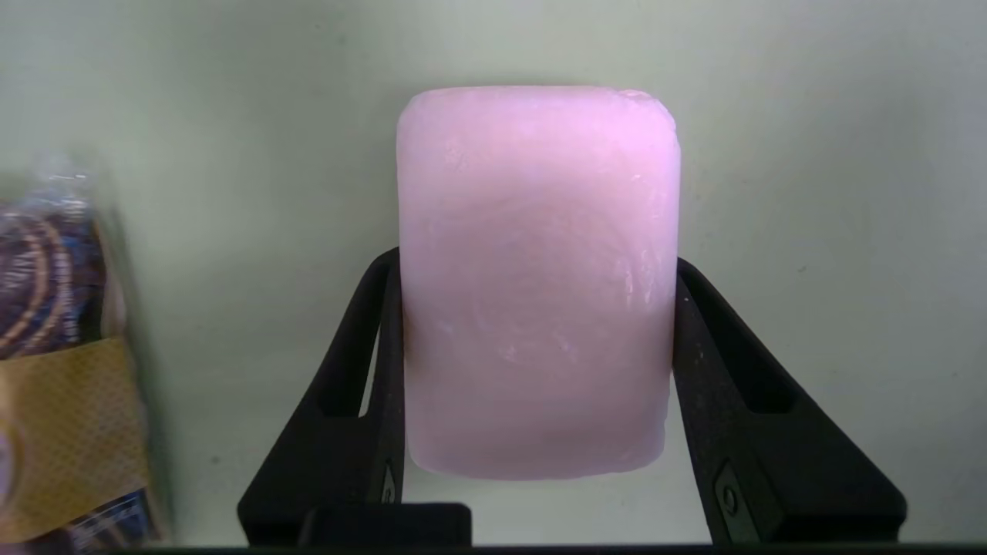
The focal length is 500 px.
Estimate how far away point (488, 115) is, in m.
0.112
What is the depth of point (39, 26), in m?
0.134
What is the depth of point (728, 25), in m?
0.132
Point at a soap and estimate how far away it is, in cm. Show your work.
Position in the image: (540, 164)
Edge pixels: (538, 86), (538, 479)
Apparent span = 479 - 86 = 393 px
Physical span ≈ 9.3 cm
Depth = focal length × physical span / apparent span = 500 × 9.3 / 393 = 11.8 cm
